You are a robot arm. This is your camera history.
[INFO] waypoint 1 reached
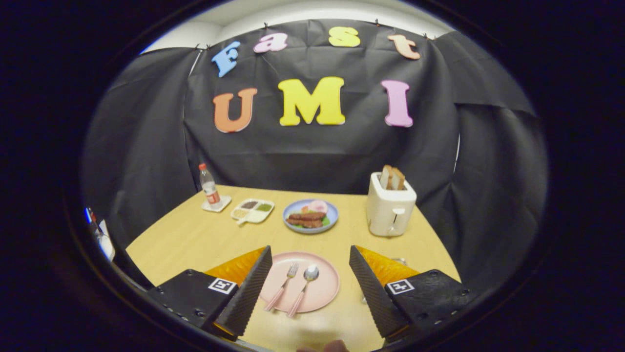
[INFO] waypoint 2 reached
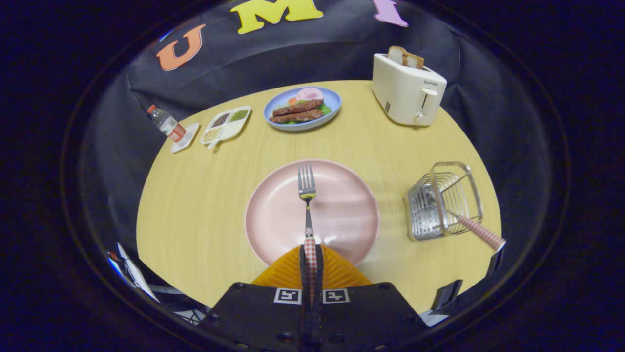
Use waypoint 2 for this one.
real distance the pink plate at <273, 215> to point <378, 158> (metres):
0.227
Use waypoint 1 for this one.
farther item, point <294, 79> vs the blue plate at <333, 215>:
point <294, 79>
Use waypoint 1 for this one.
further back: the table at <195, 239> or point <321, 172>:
point <321, 172>
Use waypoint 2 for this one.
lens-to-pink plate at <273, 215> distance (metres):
0.241
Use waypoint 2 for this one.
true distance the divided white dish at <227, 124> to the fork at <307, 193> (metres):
0.368
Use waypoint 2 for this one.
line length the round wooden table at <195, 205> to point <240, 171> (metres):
0.145
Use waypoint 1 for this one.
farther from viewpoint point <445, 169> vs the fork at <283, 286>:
point <445, 169>
